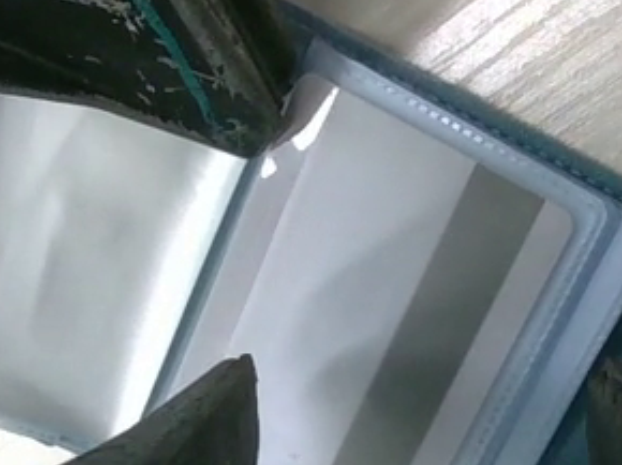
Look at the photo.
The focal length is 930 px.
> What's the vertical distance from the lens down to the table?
0.152 m
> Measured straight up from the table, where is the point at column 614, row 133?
0.000 m
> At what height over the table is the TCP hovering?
0.017 m
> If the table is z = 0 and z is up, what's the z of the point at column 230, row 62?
0.030 m
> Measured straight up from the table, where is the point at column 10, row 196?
0.018 m
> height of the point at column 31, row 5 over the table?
0.046 m
